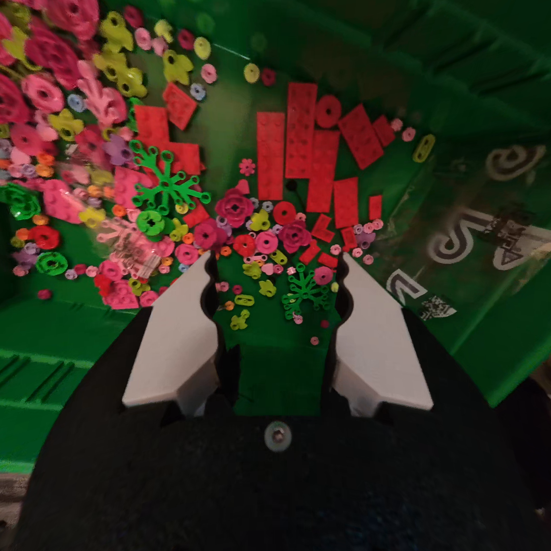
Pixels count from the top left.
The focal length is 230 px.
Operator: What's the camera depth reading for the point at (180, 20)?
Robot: 11.0 centimeters
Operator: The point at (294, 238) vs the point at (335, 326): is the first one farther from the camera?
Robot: Nope
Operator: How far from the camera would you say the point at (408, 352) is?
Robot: 7.3 centimeters
